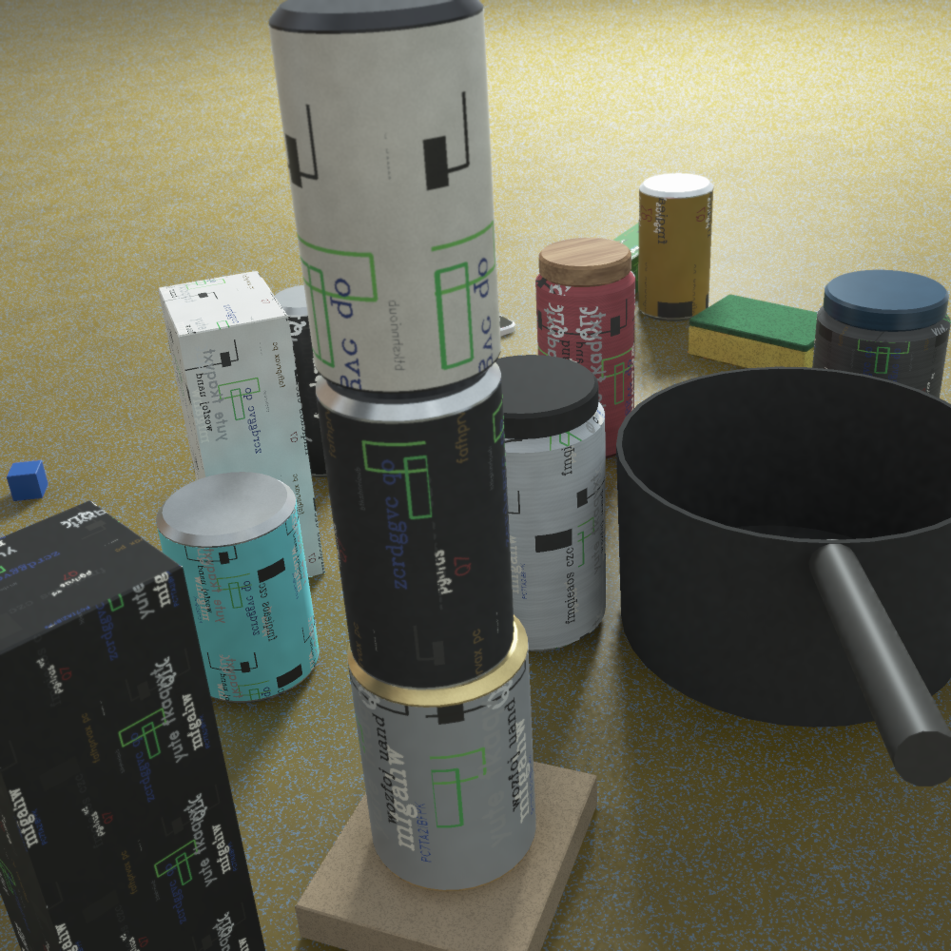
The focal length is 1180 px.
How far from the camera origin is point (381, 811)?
49.4cm

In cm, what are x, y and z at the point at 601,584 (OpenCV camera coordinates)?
(7.2, 6.3, 67.7)

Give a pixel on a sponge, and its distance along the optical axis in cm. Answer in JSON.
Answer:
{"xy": [753, 334], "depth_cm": 97.4}

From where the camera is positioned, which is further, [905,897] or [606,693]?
[606,693]

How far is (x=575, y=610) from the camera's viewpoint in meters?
0.66

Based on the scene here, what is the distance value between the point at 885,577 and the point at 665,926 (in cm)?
19.3

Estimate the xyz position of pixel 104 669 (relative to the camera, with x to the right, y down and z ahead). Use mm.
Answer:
(-124, 65, 393)

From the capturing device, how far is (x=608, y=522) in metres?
0.79

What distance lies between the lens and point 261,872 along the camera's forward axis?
54.6 cm

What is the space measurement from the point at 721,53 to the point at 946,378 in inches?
57.17

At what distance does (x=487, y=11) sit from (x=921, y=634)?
257.0 cm

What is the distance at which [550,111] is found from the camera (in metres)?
1.88

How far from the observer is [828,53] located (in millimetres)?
2159

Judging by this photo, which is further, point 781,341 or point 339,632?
point 781,341

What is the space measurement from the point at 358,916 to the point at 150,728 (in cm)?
14.1

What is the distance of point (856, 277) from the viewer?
796 mm

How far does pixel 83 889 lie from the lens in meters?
0.42
